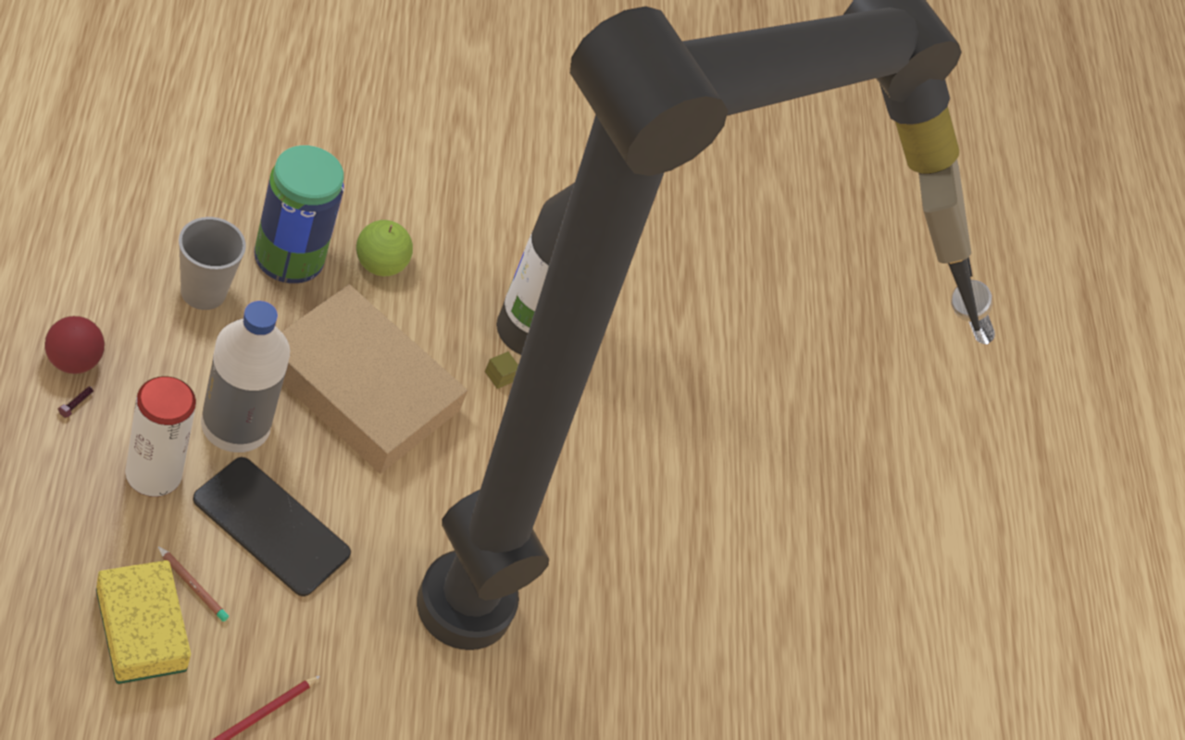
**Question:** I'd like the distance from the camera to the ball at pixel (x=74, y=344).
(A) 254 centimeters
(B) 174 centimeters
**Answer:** B

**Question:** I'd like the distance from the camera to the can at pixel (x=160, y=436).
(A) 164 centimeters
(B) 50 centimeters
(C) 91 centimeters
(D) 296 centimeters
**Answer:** A

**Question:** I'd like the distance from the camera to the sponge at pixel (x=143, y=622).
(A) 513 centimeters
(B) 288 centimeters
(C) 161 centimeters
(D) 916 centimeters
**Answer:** C

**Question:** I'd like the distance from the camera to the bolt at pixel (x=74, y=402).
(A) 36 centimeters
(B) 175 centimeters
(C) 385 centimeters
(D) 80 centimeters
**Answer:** B

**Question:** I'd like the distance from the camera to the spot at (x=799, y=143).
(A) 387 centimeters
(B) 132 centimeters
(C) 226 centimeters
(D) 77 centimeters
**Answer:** C

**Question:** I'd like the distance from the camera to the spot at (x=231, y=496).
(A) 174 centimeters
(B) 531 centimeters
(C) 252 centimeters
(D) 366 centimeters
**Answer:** A

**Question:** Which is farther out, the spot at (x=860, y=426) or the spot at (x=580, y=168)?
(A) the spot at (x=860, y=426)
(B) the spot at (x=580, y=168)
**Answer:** A

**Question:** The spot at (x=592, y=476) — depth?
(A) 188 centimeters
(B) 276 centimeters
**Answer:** A

